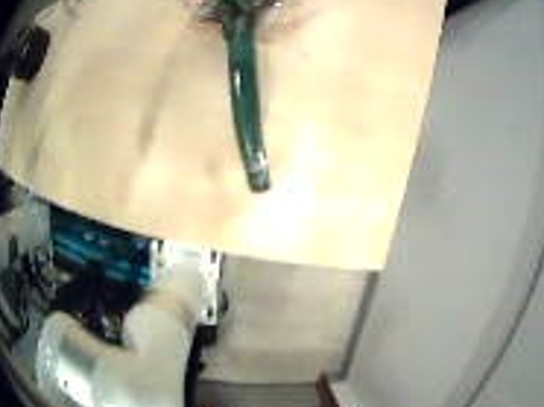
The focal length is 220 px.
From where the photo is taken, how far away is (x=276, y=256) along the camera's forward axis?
1.278ft

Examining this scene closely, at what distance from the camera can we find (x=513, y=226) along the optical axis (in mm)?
377

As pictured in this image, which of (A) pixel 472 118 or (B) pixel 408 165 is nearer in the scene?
(B) pixel 408 165

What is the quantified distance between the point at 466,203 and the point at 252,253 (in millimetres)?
755

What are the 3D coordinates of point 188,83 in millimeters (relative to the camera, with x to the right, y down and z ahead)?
(-147, -185, 338)

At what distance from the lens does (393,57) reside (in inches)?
12.82

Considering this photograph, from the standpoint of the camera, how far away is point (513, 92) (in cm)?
39.3

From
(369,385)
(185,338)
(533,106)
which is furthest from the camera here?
(369,385)

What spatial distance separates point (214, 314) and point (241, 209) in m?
0.240

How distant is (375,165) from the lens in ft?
1.195

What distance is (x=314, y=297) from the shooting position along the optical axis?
1139 millimetres

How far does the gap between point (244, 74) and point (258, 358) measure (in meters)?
1.434

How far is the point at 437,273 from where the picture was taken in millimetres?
665

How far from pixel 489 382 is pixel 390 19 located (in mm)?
1043

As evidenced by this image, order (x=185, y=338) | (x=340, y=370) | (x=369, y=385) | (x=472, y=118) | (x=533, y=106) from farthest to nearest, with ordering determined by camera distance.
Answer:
(x=340, y=370), (x=369, y=385), (x=472, y=118), (x=533, y=106), (x=185, y=338)

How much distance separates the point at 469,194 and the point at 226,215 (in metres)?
0.799

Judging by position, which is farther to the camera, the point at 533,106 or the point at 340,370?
the point at 340,370

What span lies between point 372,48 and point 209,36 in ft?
0.958

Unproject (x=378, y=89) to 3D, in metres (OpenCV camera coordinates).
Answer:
(0.180, -0.214, 0.339)

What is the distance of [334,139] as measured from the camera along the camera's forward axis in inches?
14.01

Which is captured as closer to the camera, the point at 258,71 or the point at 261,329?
the point at 258,71

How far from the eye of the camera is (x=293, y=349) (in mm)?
1202

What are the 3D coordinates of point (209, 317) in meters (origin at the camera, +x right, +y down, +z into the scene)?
(-0.144, 0.230, 0.446)
